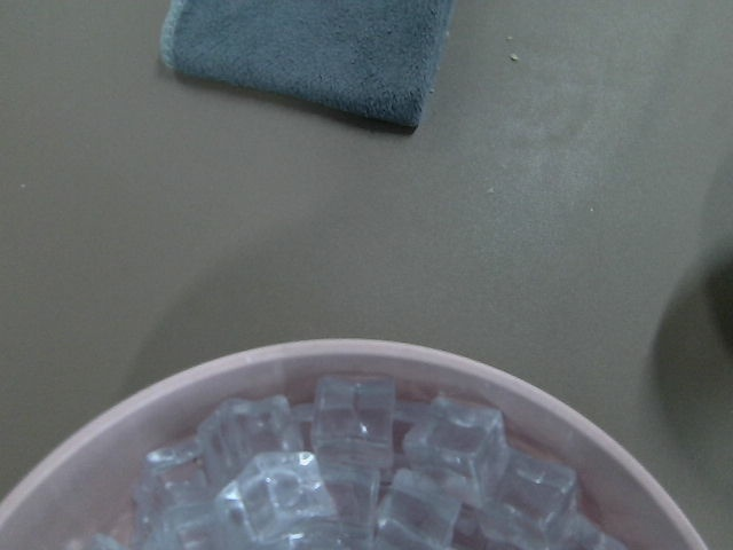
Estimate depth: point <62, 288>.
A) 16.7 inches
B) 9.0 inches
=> B
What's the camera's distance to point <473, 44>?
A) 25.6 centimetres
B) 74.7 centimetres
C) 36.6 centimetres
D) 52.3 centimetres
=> A
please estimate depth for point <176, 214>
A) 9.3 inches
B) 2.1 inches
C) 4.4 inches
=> A
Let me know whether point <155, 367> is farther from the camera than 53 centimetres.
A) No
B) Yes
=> A
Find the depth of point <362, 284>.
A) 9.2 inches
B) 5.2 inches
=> A
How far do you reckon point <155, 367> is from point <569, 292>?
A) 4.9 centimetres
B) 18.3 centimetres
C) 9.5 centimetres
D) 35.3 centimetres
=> B
